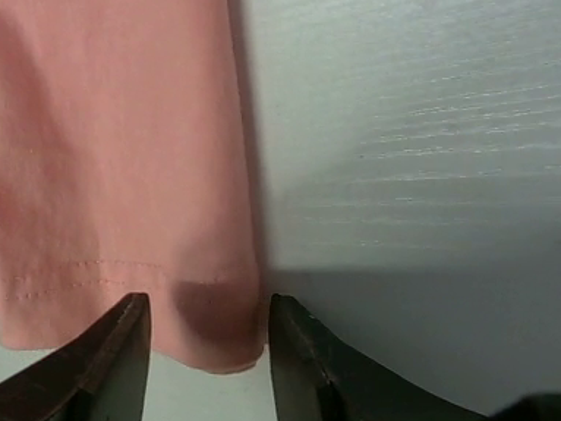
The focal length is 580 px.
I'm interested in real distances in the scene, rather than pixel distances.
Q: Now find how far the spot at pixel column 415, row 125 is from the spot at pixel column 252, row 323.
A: 2.6 in.
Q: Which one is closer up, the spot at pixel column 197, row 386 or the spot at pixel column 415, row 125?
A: The spot at pixel column 415, row 125.
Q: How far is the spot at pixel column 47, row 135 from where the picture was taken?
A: 6.4 in.
